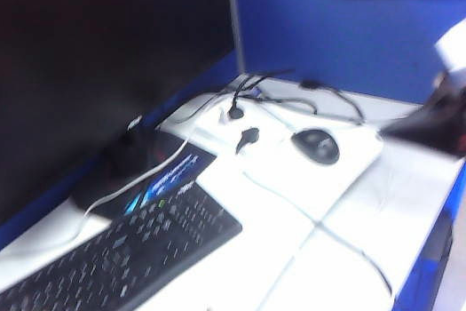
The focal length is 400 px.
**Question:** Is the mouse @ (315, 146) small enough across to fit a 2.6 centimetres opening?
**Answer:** no

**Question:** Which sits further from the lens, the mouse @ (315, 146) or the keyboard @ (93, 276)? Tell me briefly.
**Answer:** The mouse, I'd say.

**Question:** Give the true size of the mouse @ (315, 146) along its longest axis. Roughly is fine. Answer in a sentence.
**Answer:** I'd put the mouse @ (315, 146) at 9 centimetres.

